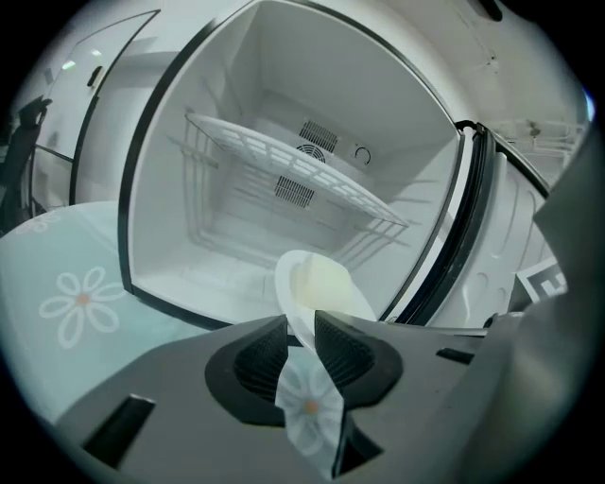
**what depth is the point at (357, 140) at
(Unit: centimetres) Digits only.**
29.2

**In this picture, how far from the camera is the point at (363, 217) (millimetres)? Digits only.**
317

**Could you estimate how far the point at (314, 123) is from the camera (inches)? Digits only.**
10.5

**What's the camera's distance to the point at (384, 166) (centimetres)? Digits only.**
29.6

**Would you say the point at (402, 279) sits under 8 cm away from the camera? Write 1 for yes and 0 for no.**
0

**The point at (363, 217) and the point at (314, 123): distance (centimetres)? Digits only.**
24.7

